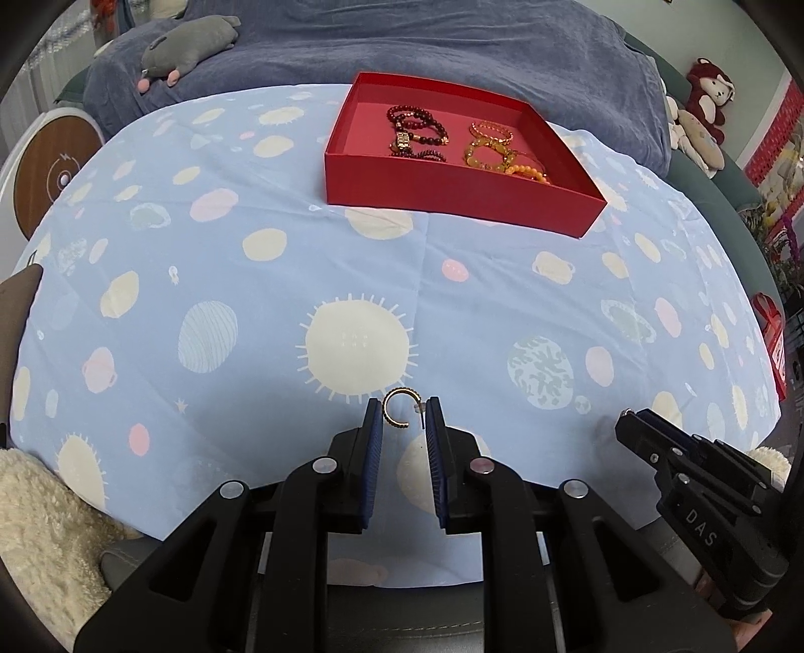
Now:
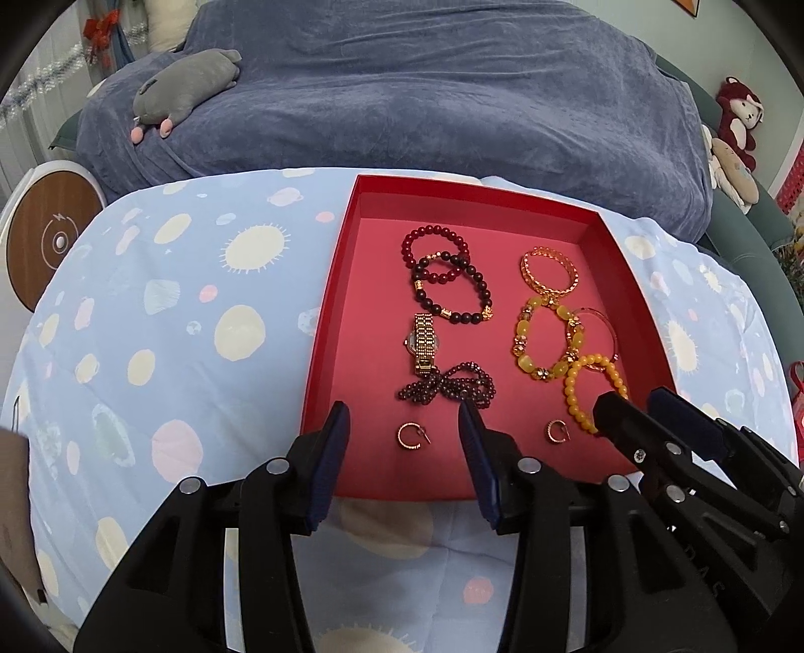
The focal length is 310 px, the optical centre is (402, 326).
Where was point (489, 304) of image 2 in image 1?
[446, 137]
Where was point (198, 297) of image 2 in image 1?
[238, 137]
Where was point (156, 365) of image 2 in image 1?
[202, 170]
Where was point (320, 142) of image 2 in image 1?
hidden
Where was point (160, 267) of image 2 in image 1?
[202, 132]
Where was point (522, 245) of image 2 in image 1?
[473, 121]
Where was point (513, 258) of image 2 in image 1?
[465, 126]
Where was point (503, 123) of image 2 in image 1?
[471, 76]
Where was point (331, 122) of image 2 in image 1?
[324, 71]
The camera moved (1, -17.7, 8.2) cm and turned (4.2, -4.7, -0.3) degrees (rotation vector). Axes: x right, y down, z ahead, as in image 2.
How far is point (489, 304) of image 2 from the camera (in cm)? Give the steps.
In image 1: (446, 137)
Lens distortion: too large to triangulate
Depth ≈ 23.2 cm
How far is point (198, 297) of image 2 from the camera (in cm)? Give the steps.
In image 1: (238, 137)
Lens distortion: too large to triangulate
Depth ≈ 22.6 cm
